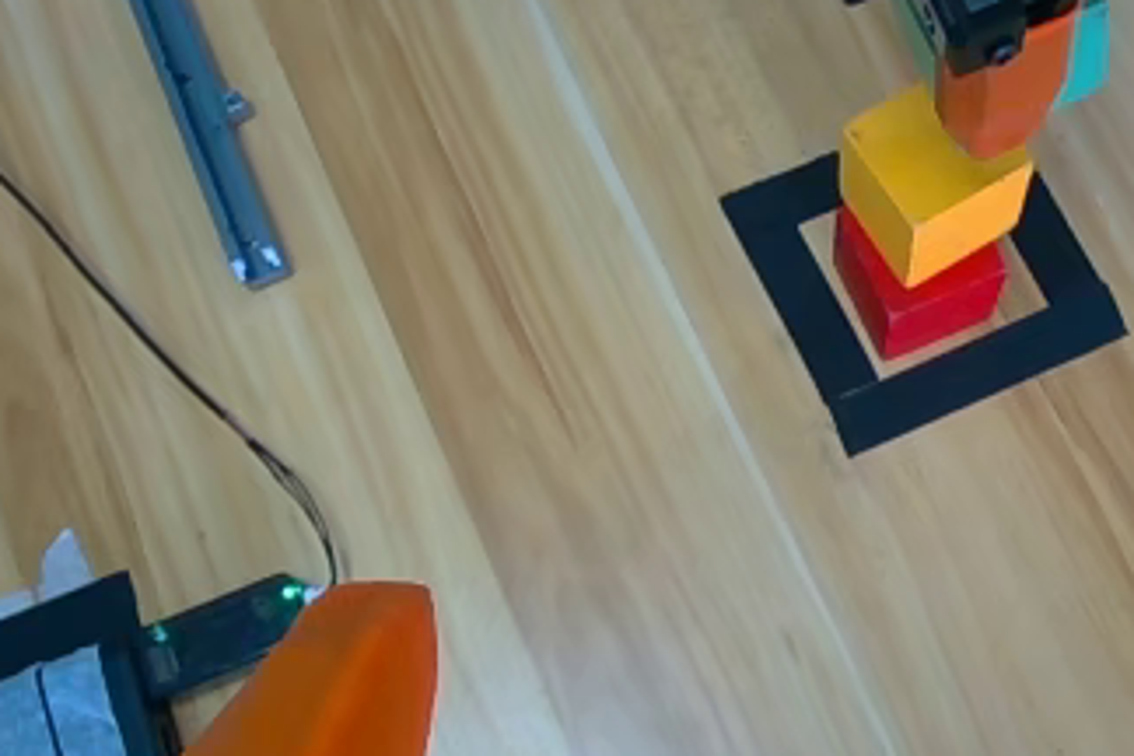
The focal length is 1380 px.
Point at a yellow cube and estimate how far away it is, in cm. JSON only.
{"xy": [932, 204], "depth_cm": 37.5}
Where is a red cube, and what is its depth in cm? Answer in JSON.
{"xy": [908, 320], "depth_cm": 43.3}
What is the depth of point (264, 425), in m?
0.45
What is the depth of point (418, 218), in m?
0.47
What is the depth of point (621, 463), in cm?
44.9
